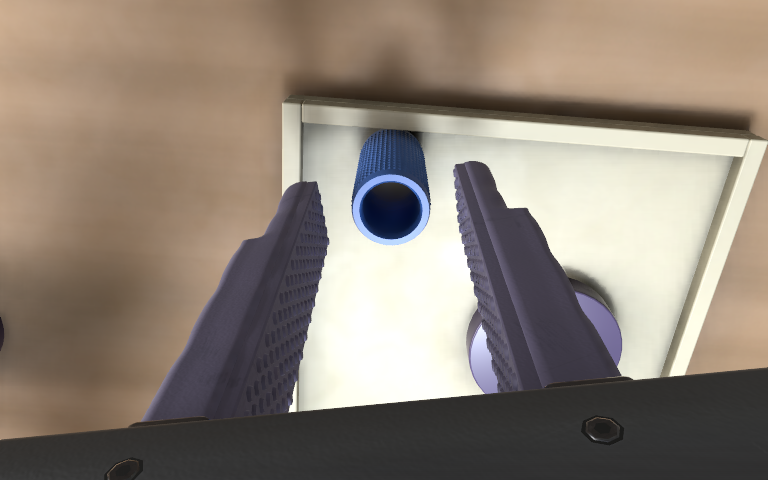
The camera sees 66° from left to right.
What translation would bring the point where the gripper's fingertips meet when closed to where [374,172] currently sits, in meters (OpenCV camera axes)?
(-0.005, -0.010, -0.007)

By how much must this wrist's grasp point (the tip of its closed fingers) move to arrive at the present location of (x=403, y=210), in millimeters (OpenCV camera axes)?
(5, 1, 18)

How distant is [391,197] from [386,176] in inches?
1.76

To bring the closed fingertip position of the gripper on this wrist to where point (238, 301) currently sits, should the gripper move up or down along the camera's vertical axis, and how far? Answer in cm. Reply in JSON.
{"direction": "down", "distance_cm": 2.6}

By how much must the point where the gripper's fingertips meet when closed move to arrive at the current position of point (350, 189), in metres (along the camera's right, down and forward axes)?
(-0.017, -0.010, 0.056)

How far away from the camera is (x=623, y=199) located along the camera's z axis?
10.39 inches

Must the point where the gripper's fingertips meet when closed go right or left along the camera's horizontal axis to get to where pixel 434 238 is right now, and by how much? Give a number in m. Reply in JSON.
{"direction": "right", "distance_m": 0.021}

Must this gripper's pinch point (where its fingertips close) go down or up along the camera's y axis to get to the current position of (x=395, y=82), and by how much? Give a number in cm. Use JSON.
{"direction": "up", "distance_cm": 5.5}

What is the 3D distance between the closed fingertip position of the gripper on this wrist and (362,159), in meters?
0.029

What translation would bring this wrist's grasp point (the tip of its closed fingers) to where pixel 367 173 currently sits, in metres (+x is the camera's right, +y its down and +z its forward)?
(-0.008, -0.010, -0.003)

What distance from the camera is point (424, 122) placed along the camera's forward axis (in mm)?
243

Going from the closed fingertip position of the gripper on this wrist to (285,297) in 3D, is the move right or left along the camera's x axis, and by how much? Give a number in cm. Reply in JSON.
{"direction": "left", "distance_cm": 2.5}

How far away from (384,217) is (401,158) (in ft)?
0.078

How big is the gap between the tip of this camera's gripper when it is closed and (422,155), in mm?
42

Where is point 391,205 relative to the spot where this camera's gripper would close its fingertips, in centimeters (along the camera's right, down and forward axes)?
(0.1, -0.1, 2.6)

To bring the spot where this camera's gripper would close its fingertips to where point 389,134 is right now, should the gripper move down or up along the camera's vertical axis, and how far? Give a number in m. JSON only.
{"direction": "up", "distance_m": 0.030}

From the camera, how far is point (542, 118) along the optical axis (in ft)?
0.820

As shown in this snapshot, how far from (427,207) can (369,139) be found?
6.0cm

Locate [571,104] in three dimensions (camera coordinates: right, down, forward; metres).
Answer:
(0.081, -0.058, 0.255)

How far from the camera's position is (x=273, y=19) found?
0.243m
